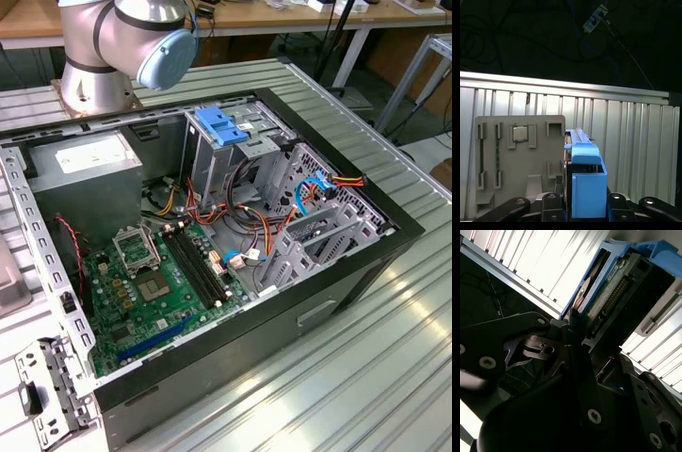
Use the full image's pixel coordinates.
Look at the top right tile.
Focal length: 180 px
- Work out whether the table located at column 645, row 138 or the disk located at column 586, row 178 is the more distant one.
a: the disk
b: the table
- b: the table
- Work out whether the grey fixture located at column 515, row 157 or the spot at column 523, row 212 is the more distant one.
a: the grey fixture located at column 515, row 157
b: the spot at column 523, row 212
- a: the grey fixture located at column 515, row 157
- Work out whether the spot at column 605, row 29 or the spot at column 538, row 84 is the more distant one.
a: the spot at column 605, row 29
b: the spot at column 538, row 84
- a: the spot at column 605, row 29
